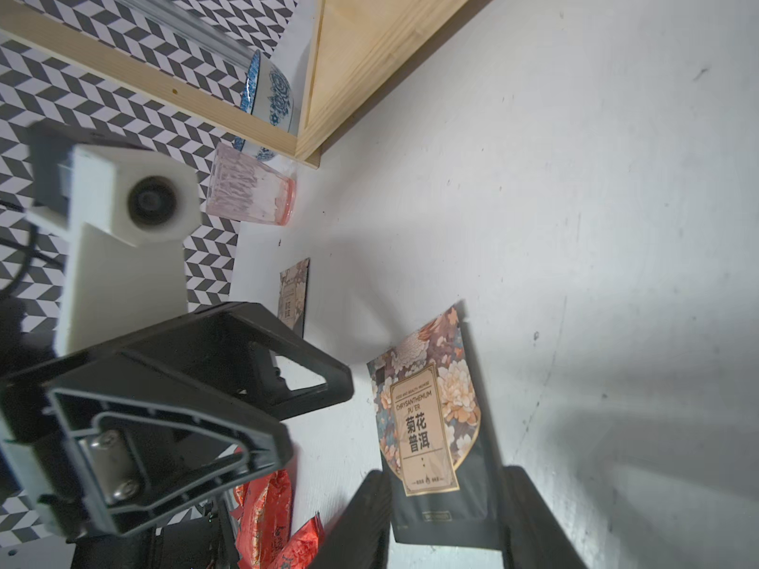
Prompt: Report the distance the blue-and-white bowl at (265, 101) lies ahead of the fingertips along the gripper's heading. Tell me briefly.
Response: About 32.0 cm.

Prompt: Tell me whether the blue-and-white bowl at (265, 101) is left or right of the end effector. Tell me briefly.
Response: Left, as far as I can tell.

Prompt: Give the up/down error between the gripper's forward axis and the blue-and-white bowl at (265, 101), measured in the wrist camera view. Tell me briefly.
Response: 11.0 cm up in the wrist view.

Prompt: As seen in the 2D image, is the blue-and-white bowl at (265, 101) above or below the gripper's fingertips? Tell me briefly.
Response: The blue-and-white bowl at (265, 101) appears above the gripper's fingertips in the 2D image.

